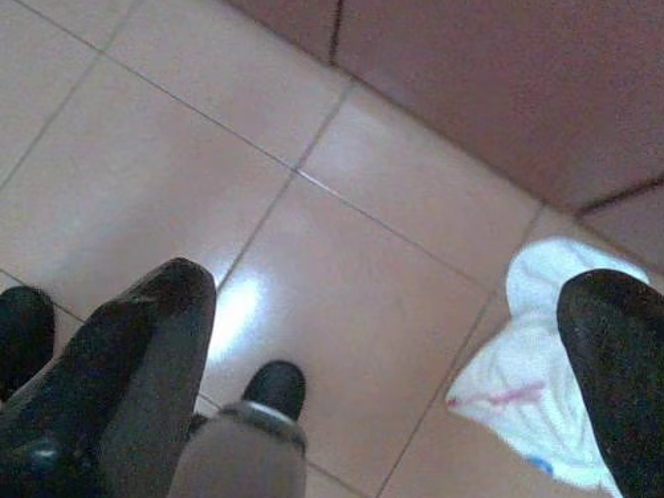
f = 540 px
Q1. Is the white cloth at 540,367 more distant from the camera than 1200 mm? True or false?
A1. false

Q2. Is distance camera to the spot at pixel 586,204 smaller than 900 mm? True or false?
A2. true

Q3. Any idea how far the spot at pixel 240,150 is from the white cloth at 540,367 (millimetres)?
A3. around 458 mm

Q4. Has the spot at pixel 581,329 got more than 40 mm of space between it and the camera? True or false?
A4. true

